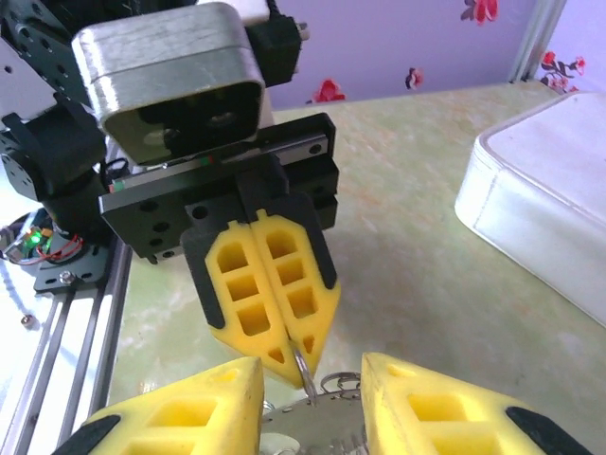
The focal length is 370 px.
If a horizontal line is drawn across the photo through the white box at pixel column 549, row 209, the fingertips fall below it.
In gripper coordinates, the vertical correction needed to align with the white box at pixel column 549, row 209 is 5 centimeters down.
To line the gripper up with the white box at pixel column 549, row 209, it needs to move 22 centimeters right.
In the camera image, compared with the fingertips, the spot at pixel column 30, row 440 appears lower.
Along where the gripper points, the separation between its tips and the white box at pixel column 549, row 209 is 24 centimeters.
